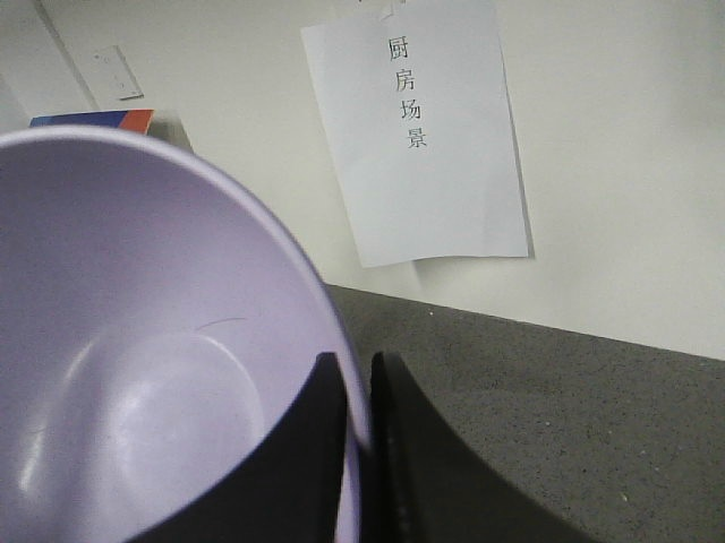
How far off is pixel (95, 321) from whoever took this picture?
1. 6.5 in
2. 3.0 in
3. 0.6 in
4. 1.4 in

1

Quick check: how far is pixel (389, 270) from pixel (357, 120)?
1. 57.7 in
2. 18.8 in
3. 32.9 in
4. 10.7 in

4

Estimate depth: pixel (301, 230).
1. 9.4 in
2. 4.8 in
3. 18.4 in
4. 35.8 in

4

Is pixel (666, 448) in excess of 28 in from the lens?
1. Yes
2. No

2

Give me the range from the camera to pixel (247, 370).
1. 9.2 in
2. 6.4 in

2

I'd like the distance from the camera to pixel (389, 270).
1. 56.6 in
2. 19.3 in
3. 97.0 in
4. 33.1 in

4

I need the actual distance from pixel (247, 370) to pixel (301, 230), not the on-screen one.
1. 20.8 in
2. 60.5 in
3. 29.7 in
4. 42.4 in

3

